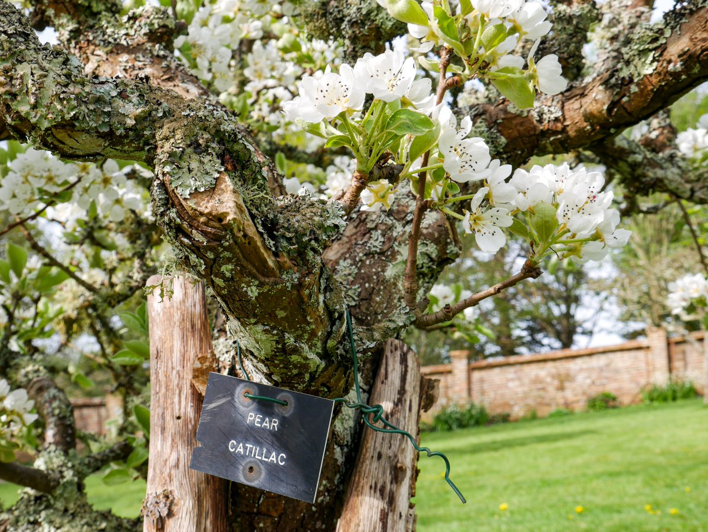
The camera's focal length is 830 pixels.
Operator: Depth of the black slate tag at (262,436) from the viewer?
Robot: Maybe 57.4 centimeters.
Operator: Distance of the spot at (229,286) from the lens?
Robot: 48.5 centimeters, roughly.
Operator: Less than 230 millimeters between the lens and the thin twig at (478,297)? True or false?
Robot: false
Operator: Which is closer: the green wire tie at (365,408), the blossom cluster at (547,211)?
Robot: The blossom cluster is the nearer one.
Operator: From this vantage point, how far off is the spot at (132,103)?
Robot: It's roughly 52.3 centimeters from the lens.
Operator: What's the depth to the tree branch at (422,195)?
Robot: Estimated at 54.8 centimeters.
